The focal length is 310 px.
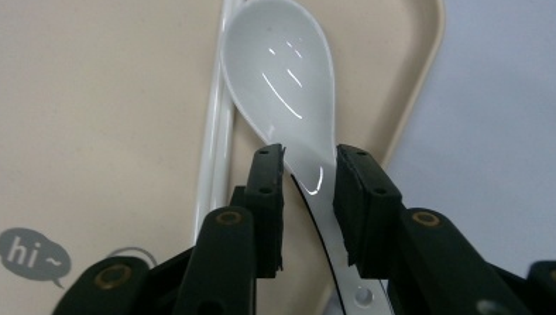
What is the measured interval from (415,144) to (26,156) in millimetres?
168

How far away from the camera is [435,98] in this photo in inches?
5.37

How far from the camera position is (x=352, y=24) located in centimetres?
13.6

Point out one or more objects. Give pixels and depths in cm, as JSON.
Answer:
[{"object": "tray", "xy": [91, 96], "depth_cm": 13.3}, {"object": "white spoon", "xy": [284, 75], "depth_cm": 11.9}]

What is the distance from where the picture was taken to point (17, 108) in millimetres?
132

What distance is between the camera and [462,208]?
132mm

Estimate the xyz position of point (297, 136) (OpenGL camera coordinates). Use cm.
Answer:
(0.7, 0.8, -11.5)

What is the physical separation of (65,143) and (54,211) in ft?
0.09

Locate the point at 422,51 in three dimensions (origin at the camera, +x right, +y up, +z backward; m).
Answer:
(0.062, 0.045, -0.130)

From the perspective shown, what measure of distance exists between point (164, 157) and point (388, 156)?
94mm

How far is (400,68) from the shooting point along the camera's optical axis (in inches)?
5.29

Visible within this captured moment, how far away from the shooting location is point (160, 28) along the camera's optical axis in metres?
0.14

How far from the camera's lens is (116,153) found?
0.428 ft

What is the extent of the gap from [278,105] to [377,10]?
6.7 centimetres

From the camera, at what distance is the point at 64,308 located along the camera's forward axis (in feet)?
0.17
